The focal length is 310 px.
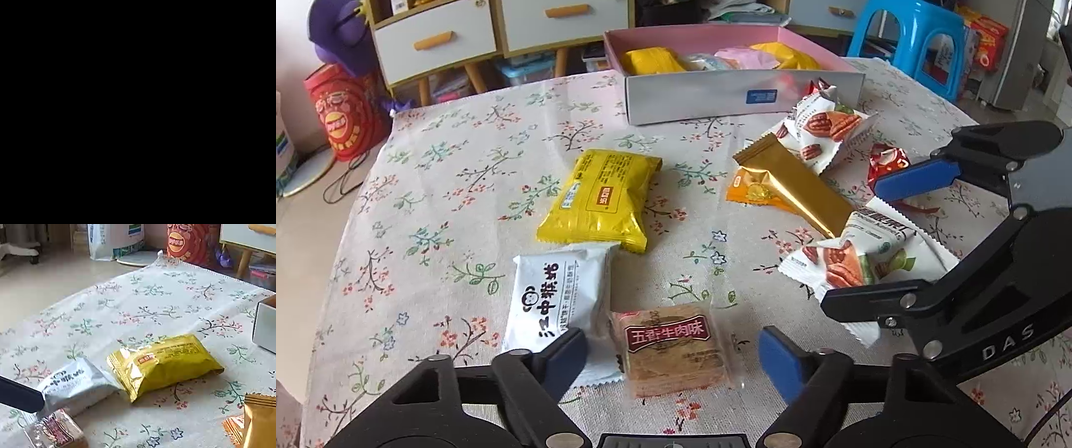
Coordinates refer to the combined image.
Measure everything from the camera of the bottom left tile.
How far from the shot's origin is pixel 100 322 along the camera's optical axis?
0.373m

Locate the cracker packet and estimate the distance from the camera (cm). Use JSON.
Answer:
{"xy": [56, 437], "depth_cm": 19.1}

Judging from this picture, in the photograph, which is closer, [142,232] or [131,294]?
[131,294]

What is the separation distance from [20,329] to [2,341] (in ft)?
0.099

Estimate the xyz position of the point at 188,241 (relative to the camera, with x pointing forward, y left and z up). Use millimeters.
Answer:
(1390, -212, 448)

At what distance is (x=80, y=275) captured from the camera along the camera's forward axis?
5.207ft

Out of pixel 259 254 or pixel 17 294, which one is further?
pixel 17 294

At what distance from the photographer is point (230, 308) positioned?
0.382 meters

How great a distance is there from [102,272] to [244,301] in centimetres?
127.9

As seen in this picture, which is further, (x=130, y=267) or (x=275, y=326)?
(x=130, y=267)

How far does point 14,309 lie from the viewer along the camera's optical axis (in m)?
1.350

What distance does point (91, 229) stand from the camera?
5.573ft

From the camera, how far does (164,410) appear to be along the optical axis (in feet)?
0.772

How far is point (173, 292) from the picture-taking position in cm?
44.0

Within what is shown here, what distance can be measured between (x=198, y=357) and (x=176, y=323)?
3.99 inches

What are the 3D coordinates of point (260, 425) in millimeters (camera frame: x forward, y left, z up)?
(183, -79, -57)

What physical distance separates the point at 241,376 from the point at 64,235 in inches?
86.24

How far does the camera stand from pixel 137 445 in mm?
207
